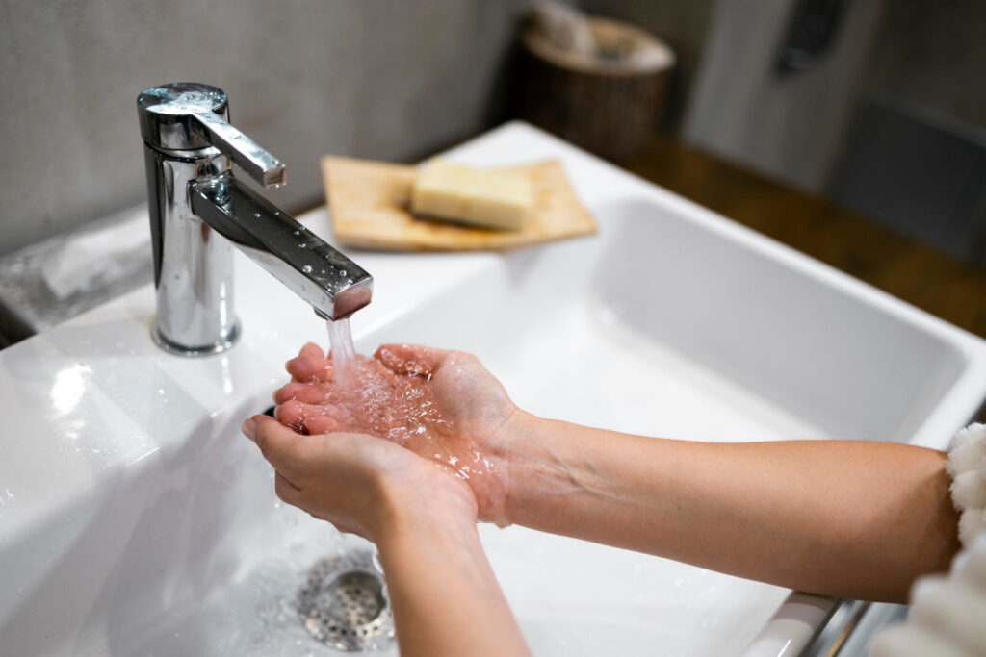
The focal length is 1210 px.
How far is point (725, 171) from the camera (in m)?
1.12
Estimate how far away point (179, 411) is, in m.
0.69
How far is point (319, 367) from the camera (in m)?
0.70
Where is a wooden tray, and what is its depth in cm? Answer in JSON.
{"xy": [399, 229], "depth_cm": 84.5}
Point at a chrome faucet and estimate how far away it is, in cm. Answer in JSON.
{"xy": [223, 222], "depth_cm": 64.7}
